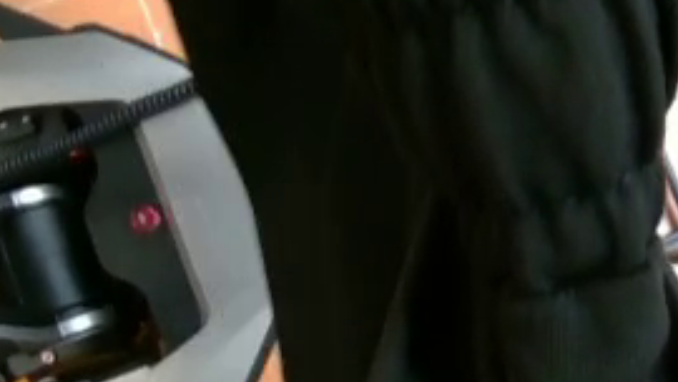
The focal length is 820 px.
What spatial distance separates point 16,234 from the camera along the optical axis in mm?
983

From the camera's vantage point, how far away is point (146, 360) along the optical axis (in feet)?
3.39

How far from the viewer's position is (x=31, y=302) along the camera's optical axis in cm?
97.1

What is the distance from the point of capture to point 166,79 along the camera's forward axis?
999mm

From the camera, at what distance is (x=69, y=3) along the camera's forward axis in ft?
4.26

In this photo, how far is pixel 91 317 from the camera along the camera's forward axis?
39.20 inches

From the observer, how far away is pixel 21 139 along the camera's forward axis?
998 millimetres

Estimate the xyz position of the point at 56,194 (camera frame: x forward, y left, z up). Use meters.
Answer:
(0.998, 0.319, -0.004)

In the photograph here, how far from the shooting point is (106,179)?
983 mm

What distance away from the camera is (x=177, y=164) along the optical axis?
98.4cm
